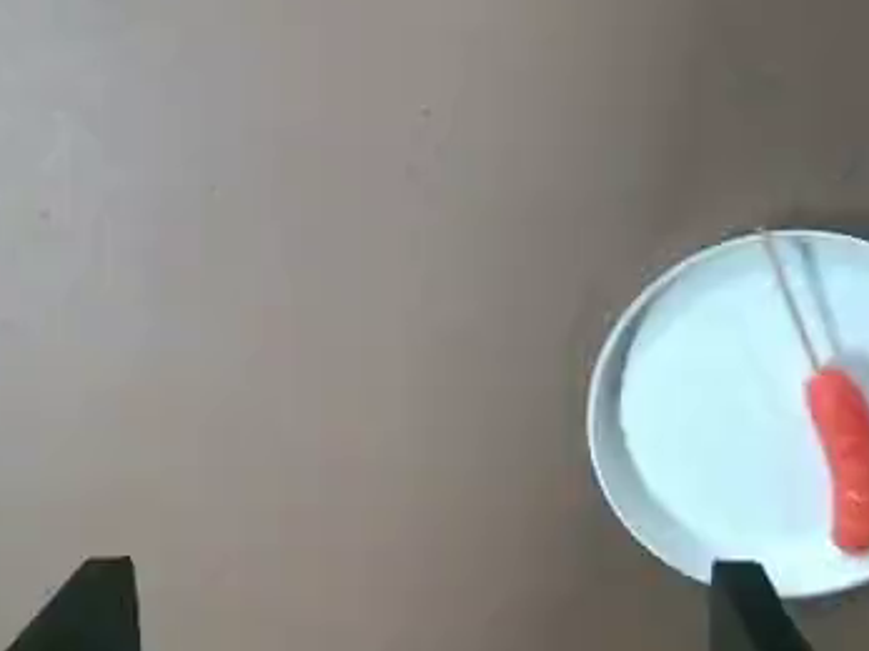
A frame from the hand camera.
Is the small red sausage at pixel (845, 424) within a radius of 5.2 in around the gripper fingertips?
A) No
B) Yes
A)
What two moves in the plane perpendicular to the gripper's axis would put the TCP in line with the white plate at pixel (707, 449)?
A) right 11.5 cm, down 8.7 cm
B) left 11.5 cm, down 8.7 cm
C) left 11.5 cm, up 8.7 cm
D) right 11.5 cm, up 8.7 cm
A)
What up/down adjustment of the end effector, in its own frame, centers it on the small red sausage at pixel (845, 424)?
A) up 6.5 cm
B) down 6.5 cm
B)
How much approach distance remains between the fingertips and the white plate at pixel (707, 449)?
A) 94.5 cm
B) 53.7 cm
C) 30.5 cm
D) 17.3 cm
C)
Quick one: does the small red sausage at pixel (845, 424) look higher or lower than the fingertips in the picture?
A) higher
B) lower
A)
